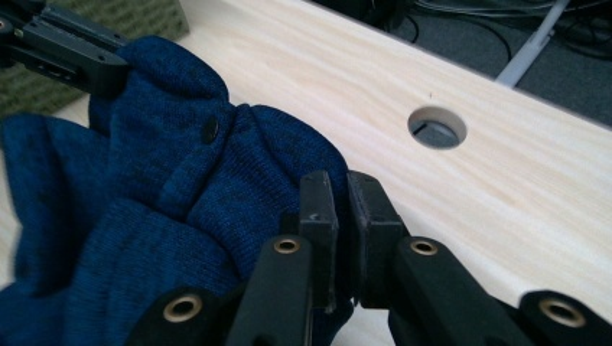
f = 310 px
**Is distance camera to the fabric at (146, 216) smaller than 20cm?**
yes

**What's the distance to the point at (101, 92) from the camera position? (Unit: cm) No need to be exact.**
roughly 15cm

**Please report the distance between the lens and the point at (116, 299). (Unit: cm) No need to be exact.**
roughly 9cm

